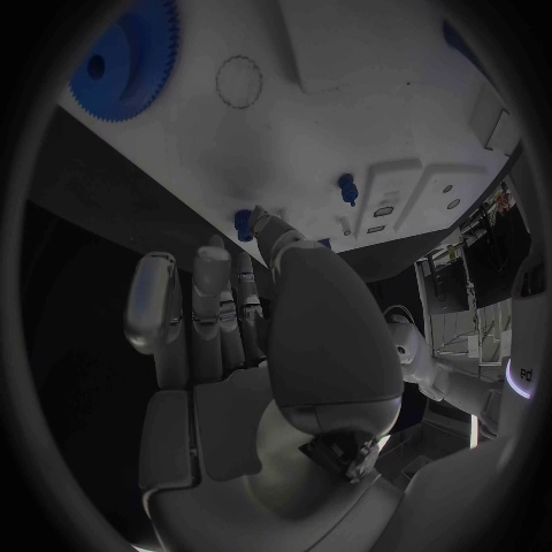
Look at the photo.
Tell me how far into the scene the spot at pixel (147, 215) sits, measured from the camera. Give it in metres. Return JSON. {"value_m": 0.125}
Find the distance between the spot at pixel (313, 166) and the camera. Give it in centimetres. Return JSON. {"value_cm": 10.3}
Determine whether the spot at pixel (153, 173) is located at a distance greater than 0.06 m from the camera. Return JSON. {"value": true}
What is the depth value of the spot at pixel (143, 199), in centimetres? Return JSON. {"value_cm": 10.5}
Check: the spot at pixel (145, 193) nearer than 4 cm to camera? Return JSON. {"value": false}
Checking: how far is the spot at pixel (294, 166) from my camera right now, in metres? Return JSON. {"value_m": 0.103}
